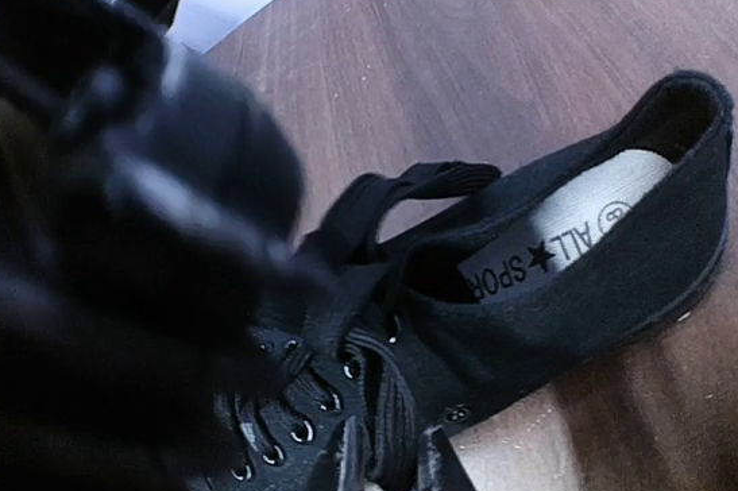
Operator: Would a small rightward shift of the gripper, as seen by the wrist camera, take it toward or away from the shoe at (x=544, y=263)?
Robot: Toward.
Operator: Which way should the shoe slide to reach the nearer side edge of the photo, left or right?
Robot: Right.
